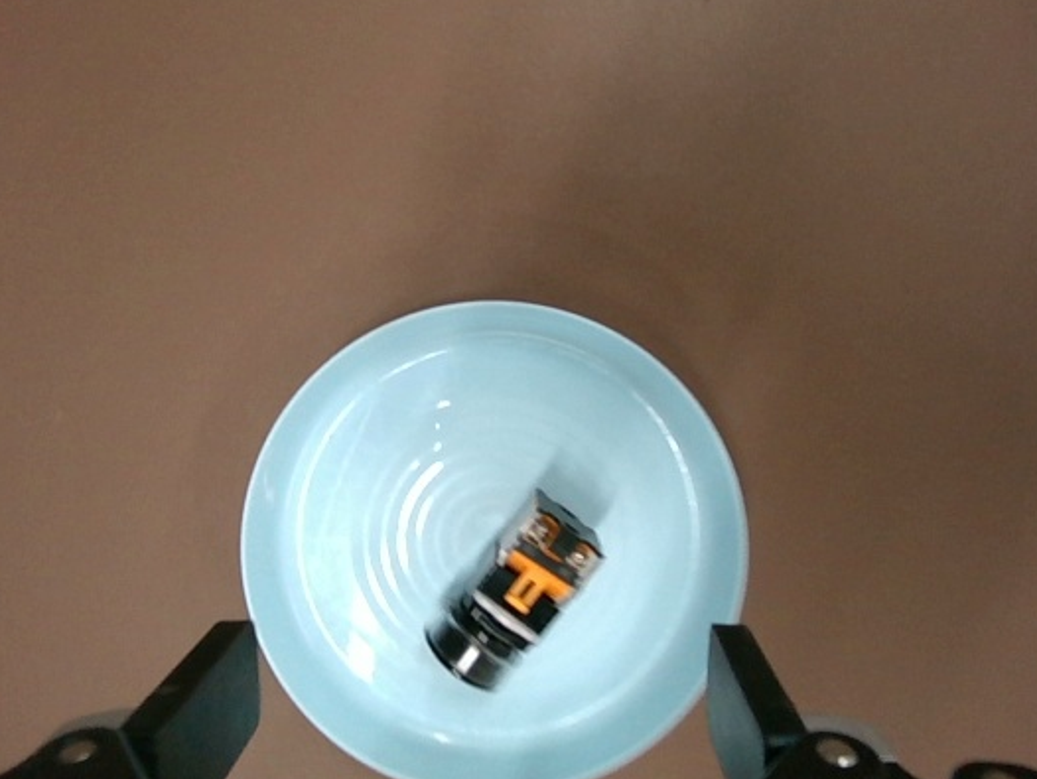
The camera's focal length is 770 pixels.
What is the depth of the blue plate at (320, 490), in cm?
28.9
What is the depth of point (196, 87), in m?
0.289
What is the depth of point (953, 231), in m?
0.293
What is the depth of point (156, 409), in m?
0.296
